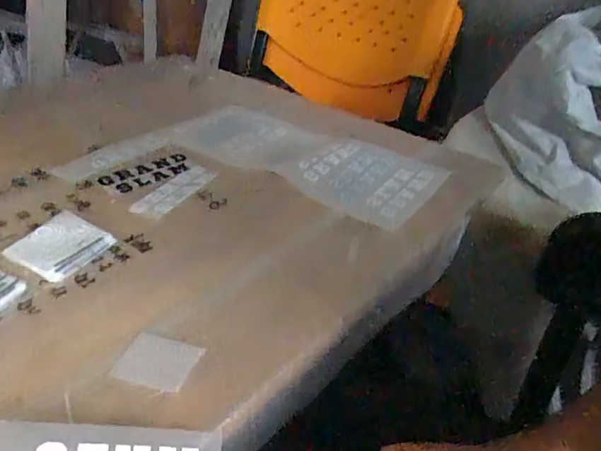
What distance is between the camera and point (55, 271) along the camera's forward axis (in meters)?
0.334

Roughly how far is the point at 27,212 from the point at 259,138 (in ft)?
0.752

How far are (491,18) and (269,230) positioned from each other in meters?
0.805

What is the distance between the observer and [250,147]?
488mm

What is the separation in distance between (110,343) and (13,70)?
3.767 ft

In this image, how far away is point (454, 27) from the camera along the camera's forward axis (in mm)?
917

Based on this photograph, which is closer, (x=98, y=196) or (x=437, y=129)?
(x=98, y=196)

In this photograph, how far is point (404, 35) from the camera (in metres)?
1.007

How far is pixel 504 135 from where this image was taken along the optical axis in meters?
0.645

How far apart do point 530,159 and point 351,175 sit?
11.89 inches

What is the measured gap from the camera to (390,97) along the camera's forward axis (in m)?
1.067

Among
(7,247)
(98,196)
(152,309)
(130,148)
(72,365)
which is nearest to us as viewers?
(72,365)

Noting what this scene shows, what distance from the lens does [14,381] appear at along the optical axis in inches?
10.58

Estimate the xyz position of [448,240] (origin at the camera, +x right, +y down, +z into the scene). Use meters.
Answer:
(0.127, 0.013, 0.413)

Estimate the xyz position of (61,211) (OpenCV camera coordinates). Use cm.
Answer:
(-19.2, -1.2, 38.6)

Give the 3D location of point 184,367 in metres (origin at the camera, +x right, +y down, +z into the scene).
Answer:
(-0.066, 0.081, 0.274)

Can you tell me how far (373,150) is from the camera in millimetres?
502

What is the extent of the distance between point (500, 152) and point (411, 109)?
0.397 meters

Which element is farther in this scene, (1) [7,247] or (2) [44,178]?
(2) [44,178]

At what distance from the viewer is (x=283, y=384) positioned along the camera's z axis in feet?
0.908

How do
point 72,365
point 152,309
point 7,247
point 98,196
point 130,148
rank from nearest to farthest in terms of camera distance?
point 72,365
point 152,309
point 7,247
point 98,196
point 130,148

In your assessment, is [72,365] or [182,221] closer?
[72,365]

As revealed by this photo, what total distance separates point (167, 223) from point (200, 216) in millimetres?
27
